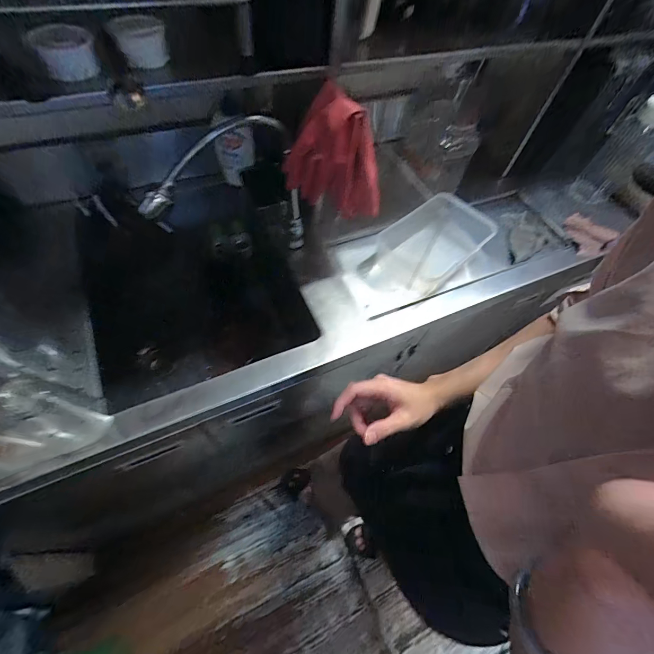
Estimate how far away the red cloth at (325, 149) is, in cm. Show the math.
Edges: (337, 85), (337, 211)
Real size ≈ 22.1 cm
Apparent size = 211 - 85 = 126 px
Focal length ≈ 340 px
Distance = focal length × real size / apparent size = 340 × 22.1 / 126 = 59.6 cm
